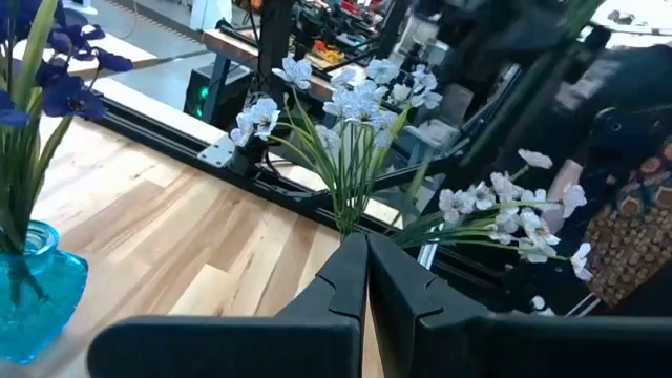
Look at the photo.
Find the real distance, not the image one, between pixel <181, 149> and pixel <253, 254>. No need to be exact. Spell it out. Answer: Twenty-seven centimetres.
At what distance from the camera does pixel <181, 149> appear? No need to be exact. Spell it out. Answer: Sixty-five centimetres.
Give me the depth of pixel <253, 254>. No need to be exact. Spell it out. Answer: Fifty-three centimetres.
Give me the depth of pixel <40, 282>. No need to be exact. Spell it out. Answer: Twenty-seven centimetres.
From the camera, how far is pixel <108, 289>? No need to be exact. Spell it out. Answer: Thirty-nine centimetres.
